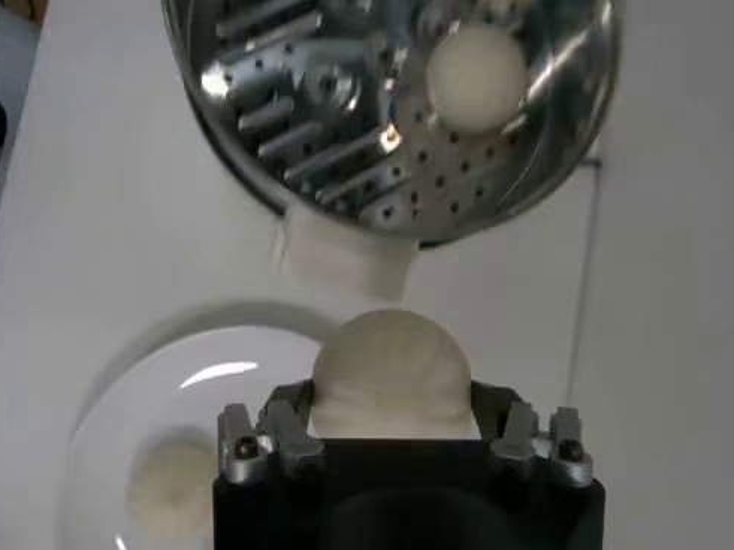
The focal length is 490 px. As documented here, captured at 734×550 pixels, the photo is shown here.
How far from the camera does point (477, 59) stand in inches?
13.28

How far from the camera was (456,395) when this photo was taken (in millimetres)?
218

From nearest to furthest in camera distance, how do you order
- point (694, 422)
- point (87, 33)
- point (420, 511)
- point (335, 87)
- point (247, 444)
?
point (420, 511)
point (247, 444)
point (335, 87)
point (694, 422)
point (87, 33)

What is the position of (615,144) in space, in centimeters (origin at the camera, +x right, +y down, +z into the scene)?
(28.6, -15.0, 56.0)

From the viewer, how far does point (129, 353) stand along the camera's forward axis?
45.3 cm

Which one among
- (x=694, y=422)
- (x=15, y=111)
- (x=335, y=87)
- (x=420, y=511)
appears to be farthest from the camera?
(x=15, y=111)

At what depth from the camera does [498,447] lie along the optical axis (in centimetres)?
15.5

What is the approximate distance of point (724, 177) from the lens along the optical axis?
0.417 meters

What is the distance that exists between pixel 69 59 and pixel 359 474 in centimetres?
49.2

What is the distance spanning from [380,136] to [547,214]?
27.1 cm

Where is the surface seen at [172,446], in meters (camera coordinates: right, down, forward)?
(-0.179, 0.157, 0.447)

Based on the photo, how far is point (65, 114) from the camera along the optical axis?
454 millimetres

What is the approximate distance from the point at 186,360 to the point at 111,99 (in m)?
0.257

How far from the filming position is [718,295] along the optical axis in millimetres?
401

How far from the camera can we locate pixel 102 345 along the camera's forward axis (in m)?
0.449

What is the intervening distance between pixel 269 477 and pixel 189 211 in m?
0.377

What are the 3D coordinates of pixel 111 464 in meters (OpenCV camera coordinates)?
(-0.227, 0.168, 0.432)

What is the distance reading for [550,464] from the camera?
0.493 ft

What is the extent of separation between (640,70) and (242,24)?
0.447 m

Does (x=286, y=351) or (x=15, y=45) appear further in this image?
(x=15, y=45)

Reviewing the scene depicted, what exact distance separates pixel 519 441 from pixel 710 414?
331 millimetres

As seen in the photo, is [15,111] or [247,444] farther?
[15,111]

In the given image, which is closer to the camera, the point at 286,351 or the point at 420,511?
the point at 420,511
